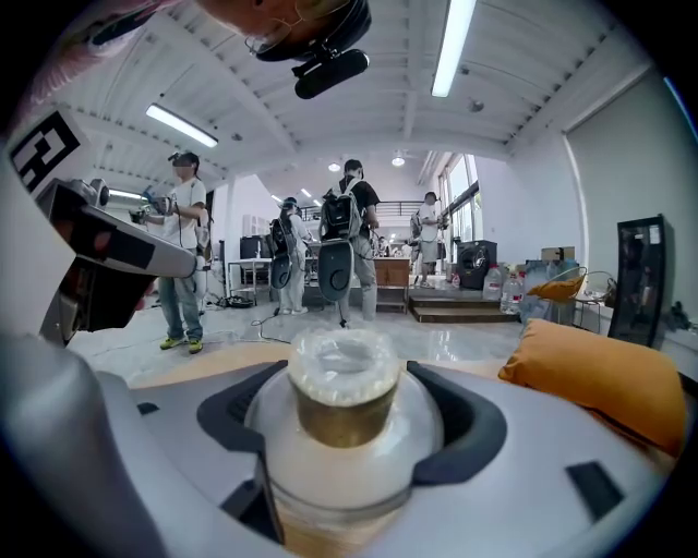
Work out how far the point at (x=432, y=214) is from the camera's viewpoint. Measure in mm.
Around 2278mm
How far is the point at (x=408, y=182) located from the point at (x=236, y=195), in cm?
Around 545.7cm
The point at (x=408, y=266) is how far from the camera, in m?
Around 1.946m
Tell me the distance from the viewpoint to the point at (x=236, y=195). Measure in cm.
Around 269.2cm
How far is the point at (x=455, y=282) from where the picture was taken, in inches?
Around 104.9in
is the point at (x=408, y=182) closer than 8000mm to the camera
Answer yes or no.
Yes
